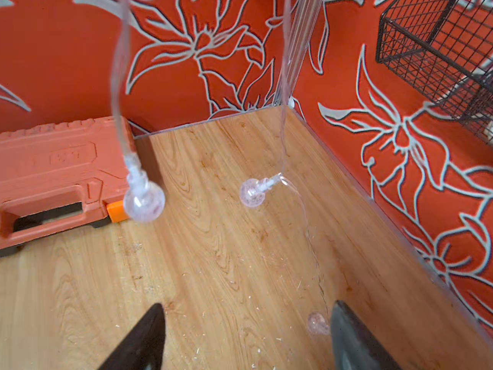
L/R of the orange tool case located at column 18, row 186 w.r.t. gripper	left
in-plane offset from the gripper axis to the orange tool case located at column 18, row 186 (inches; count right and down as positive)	-13.3, 4.0
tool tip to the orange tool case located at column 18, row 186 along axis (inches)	10.2
